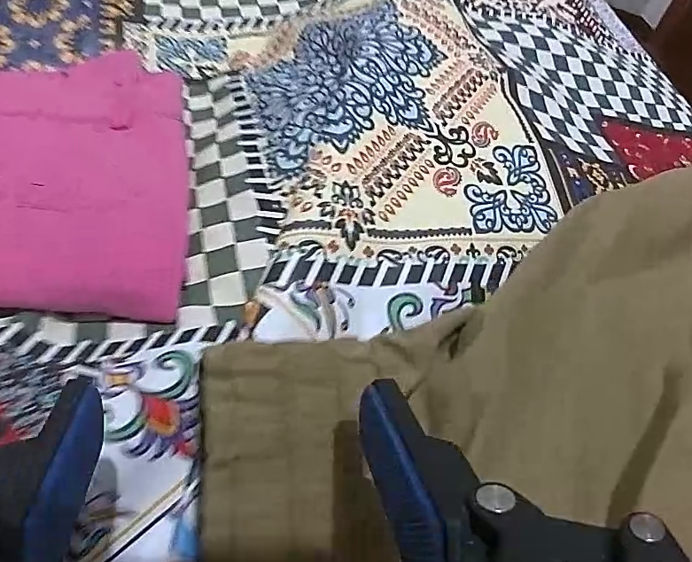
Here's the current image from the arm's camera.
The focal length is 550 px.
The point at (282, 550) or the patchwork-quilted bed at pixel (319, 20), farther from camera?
patchwork-quilted bed at pixel (319, 20)
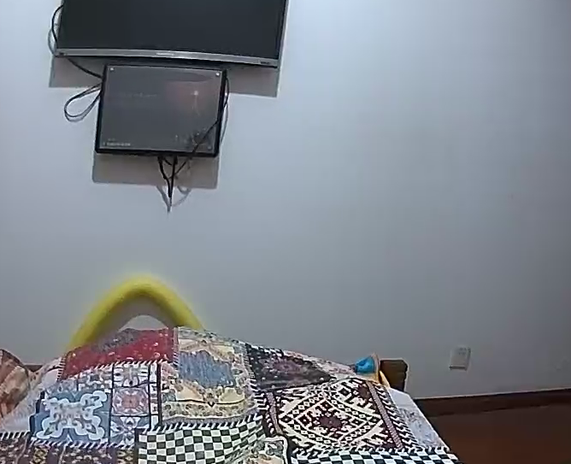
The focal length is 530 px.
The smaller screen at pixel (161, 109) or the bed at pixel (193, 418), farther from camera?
smaller screen
